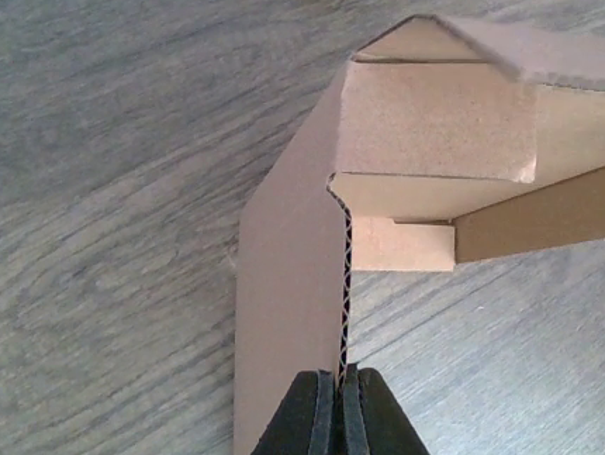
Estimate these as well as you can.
How much distance separates the camera from the spot at column 159, row 221 (cm)?
32.2 centimeters
What's farther from the viewpoint: the spot at column 38, row 131 or the spot at column 304, row 403?
the spot at column 38, row 131
What depth would a depth sensor at the camera report for the spot at column 459, row 306 (cm)?
33.6 centimeters
How much distance separates the camera from the spot at column 224, row 79 (cm)?
33.8 centimeters
The spot at column 228, row 197: more than 10 centimeters from the lens or not? Return a boolean.
true
